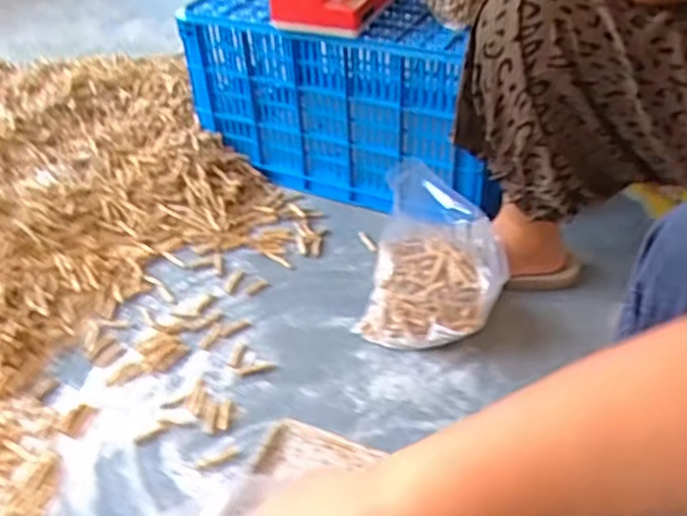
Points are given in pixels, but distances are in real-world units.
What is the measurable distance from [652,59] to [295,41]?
1.748ft

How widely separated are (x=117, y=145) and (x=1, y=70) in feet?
1.328

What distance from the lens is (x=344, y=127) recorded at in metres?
1.106

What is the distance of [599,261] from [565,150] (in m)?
0.260

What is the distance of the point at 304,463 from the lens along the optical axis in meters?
0.664

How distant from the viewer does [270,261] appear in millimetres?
1065

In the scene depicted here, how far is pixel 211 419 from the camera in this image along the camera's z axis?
844mm

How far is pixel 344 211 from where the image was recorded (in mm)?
1154

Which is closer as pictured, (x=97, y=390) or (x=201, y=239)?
(x=97, y=390)

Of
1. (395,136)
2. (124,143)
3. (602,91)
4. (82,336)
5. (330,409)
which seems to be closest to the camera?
(602,91)

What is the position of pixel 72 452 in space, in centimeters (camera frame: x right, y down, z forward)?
(-33.4, 24.0, 81.5)

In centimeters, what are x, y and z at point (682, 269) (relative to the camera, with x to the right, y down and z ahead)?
(21.8, 0.7, 42.4)

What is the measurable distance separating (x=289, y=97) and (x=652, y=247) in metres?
0.779

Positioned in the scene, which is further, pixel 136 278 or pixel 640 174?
pixel 136 278

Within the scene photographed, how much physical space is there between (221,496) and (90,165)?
680mm

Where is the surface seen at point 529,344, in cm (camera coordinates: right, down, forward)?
(25.8, 12.0, 91.5)

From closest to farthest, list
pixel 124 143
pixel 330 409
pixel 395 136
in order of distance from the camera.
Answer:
1. pixel 330 409
2. pixel 395 136
3. pixel 124 143

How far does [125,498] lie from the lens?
773 millimetres

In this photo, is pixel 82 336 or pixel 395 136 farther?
pixel 395 136

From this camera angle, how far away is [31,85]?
4.406 ft

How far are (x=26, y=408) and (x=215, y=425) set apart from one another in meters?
0.255

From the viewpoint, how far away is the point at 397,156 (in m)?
1.079

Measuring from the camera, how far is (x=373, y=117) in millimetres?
1062
